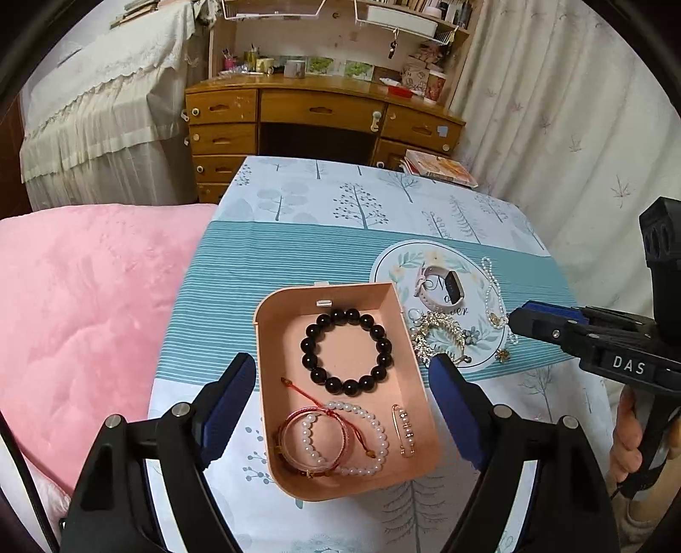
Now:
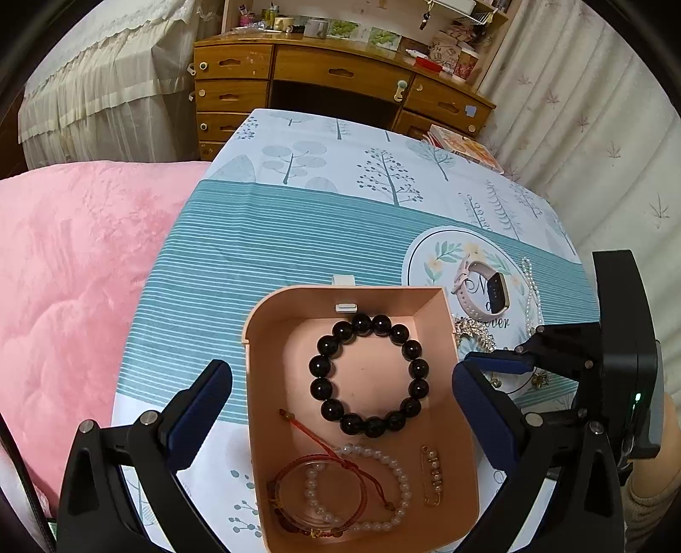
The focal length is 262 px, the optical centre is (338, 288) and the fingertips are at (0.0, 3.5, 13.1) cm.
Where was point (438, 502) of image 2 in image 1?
[412, 452]
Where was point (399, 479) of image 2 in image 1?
[376, 430]
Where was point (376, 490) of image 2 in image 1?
[357, 437]
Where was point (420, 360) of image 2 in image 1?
[383, 338]
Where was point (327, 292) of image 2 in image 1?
[310, 291]
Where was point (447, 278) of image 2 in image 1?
[408, 281]
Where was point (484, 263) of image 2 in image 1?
[440, 267]
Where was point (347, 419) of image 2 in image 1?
[329, 381]
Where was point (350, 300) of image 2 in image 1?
[326, 297]
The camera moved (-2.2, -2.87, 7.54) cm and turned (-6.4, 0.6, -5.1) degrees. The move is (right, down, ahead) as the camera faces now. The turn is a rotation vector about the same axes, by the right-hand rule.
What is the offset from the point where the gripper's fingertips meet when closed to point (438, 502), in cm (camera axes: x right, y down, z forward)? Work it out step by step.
Same point in image 1: (412, 452)
Lens distortion: too large to triangulate
Depth ≈ 13.5 cm
Right of the camera ≈ 7.4 cm
Down from the camera ≈ 15.8 cm
From the fingertips = (right, down, depth) − fingertips = (7.4, 15.8, 13.5) − (0.0, 3.5, 13.1) = (7.4, 12.3, 0.4) cm
Between the fingers? no
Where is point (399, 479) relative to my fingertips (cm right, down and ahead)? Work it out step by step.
Same point in image 1: (376, 430)
Lens distortion: too large to triangulate
Depth ≈ 14.2 cm
Right of the camera ≈ 4.2 cm
Down from the camera ≈ 13.2 cm
From the fingertips = (right, down, depth) − fingertips = (4.2, 13.2, 14.2) − (0.0, 3.5, 13.1) = (4.2, 9.7, 1.1) cm
Between the fingers? no
